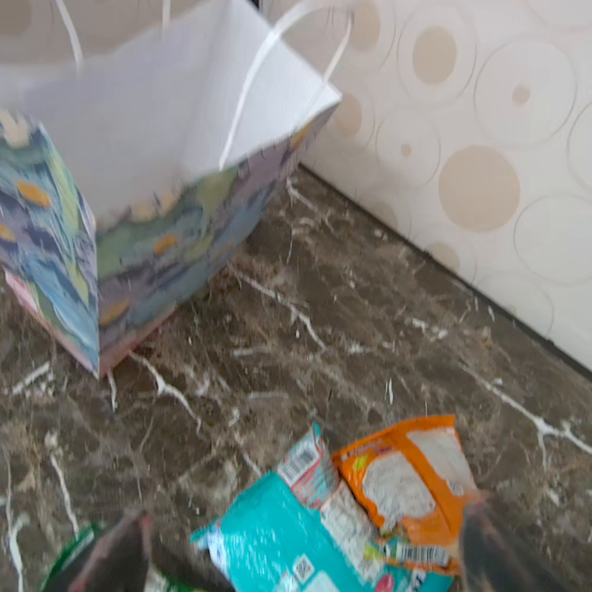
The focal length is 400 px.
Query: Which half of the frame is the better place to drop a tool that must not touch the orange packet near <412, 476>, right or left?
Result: left
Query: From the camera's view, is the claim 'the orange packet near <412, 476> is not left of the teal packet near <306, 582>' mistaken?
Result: no
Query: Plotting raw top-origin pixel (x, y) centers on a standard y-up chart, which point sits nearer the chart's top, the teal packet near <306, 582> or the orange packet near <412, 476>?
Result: the teal packet
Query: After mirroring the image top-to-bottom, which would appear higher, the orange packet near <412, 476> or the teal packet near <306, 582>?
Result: the teal packet
